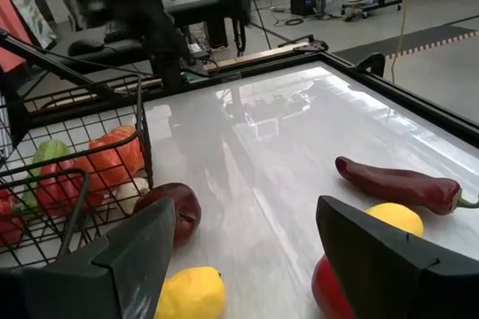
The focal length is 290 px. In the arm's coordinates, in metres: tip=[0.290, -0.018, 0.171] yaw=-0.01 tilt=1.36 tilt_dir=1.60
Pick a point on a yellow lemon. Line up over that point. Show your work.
Yellow lemon: pixel (391, 213)
Going straight down, the gripper lands: below the picture
Offset right in the picture ≈ 0.124 m
Offset up in the picture ≈ 0.111 m
Picture right, in the arm's axes = (cos(yaw), sin(yaw)) = (cos(-0.01), sin(-0.01)) = (1.000, -0.010)
Picture up, in the arm's axes = (-sin(yaw), cos(yaw)) = (0.010, 1.000)
Move = offset right × picture right + offset up × picture up = 0.124 × (1.000, -0.010) + 0.111 × (0.010, 1.000) = (0.125, 0.110) m
Goal = tip + move = (0.290, -0.018) + (0.125, 0.110) = (0.415, 0.092) m
Length of the move = √(0.125² + 0.110²) = 0.167 m
Already lined up (within 0.02 m)? 0.167 ≥ 0.02, so no
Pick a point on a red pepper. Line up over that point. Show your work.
Red pepper: pixel (405, 187)
Going straight down, the gripper lands: below the picture
Offset right in the picture ≈ 0.161 m
Offset up in the picture ≈ 0.156 m
Picture right, in the arm's axes = (cos(yaw), sin(yaw)) = (cos(-0.01), sin(-0.01)) = (1.000, -0.010)
Picture up, in the arm's axes = (-sin(yaw), cos(yaw)) = (0.010, 1.000)
Move = offset right × picture right + offset up × picture up = 0.161 × (1.000, -0.010) + 0.156 × (0.010, 1.000) = (0.163, 0.154) m
Goal = tip + move = (0.290, -0.018) + (0.163, 0.154) = (0.453, 0.136) m
Length of the move = √(0.163² + 0.154²) = 0.224 m
Already lined up (within 0.02 m)? 0.224 ≥ 0.02, so no
